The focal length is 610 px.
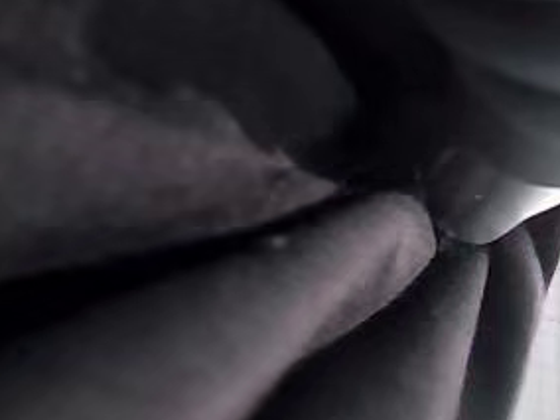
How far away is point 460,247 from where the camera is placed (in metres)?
0.095

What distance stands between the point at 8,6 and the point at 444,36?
0.152 feet

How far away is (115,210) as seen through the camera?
0.062 m

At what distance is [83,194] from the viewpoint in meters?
0.060

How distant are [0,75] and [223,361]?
34 millimetres

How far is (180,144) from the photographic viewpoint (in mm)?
67

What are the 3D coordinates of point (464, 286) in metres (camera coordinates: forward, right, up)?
(0.084, 0.025, -0.011)

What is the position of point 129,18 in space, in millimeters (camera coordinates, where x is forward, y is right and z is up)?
(69, -17, 21)

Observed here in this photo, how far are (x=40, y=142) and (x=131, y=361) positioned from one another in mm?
22

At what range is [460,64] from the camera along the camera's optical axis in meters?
0.074

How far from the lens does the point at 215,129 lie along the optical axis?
0.071m

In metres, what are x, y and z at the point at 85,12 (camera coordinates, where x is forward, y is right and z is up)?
(0.066, -0.020, 0.021)

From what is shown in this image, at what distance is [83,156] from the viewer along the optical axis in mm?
60

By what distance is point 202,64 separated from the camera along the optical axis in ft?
0.239

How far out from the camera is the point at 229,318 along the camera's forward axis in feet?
0.194
